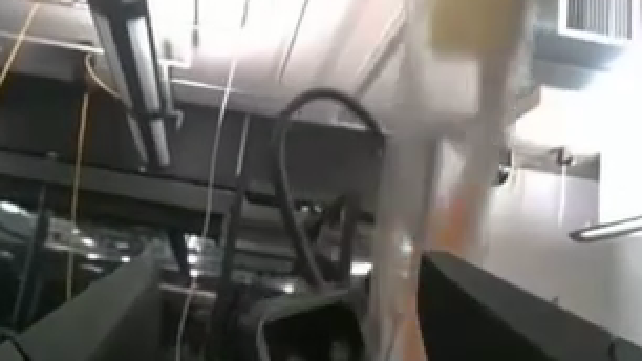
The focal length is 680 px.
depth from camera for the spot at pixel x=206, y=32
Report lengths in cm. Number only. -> 414
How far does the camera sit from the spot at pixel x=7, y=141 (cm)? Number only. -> 472
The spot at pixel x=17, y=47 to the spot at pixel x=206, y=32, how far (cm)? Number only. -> 136
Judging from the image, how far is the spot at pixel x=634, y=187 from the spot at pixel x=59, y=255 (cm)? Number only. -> 383
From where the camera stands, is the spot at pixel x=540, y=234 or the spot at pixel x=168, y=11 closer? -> spot at pixel x=168, y=11
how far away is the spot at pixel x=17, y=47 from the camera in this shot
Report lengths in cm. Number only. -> 436
